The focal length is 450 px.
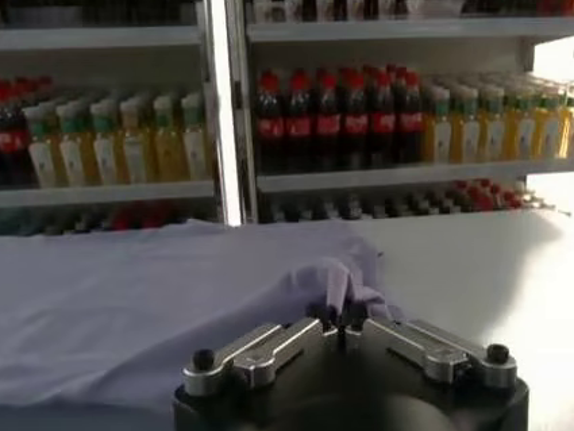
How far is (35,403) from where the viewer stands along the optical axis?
0.32 metres

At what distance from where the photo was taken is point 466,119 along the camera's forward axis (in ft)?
3.59

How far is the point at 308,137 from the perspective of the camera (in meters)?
1.12

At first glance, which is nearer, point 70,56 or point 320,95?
point 320,95

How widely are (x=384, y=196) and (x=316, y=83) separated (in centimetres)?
45.0

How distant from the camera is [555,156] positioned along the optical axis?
113.1cm

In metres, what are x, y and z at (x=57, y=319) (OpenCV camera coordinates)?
(-0.205, 0.093, 0.420)

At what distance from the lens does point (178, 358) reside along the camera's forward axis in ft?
1.08

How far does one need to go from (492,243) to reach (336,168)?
661 mm

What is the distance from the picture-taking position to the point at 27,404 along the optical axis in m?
0.32

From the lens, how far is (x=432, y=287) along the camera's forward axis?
1.420ft

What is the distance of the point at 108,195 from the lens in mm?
1129

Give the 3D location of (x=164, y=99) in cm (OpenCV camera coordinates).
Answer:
(-29.4, -28.0, 110.7)

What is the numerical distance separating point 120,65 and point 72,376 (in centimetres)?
123.0

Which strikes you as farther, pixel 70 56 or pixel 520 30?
pixel 70 56

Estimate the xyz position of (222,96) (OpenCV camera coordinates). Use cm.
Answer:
(-13.5, -25.3, 96.6)

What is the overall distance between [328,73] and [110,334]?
1042 mm

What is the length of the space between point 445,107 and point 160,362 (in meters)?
0.98

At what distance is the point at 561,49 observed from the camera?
4.064 ft

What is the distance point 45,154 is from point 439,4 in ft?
3.33

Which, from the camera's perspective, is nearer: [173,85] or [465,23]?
[465,23]
